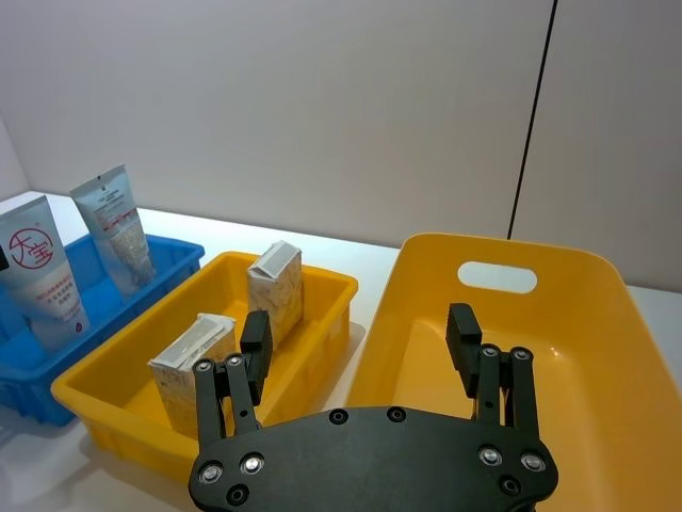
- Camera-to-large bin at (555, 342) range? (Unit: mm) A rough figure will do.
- About 454 millimetres.
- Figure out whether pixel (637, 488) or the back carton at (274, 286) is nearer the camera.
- Pixel (637, 488).
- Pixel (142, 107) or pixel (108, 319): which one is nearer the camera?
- Pixel (108, 319).
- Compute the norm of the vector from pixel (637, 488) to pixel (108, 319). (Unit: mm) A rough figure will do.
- About 454 millimetres.
